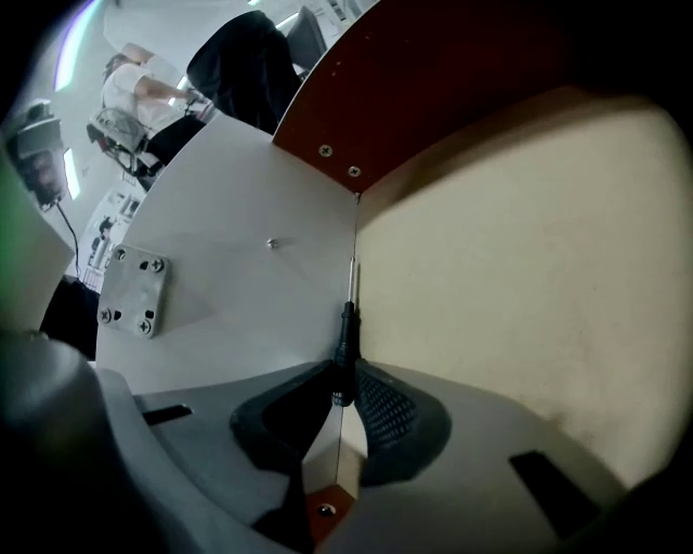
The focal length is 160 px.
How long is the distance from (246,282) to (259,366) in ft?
0.181

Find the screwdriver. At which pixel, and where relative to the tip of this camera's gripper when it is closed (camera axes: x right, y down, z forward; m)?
(349, 331), offset (0.010, -0.012, 0.016)

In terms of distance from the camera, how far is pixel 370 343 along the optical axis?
11.0 centimetres

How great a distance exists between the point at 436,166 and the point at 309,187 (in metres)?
0.101

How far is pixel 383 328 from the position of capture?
102 millimetres

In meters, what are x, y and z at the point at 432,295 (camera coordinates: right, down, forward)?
(0.046, 0.009, 0.081)

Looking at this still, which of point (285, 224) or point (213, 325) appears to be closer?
point (213, 325)

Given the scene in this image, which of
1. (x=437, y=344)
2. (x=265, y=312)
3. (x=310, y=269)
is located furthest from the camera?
(x=310, y=269)

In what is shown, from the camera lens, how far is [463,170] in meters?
0.076

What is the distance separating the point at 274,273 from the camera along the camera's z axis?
4.00 inches

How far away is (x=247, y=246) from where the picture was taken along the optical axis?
0.092 m

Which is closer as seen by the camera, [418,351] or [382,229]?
[418,351]

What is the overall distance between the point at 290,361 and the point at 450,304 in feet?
0.339

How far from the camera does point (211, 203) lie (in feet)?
0.262

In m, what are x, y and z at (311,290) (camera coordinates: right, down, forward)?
(-0.024, 0.009, 0.116)

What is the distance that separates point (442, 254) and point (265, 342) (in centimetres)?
11.2

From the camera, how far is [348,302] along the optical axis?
0.127 meters

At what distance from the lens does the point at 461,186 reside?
0.076 meters
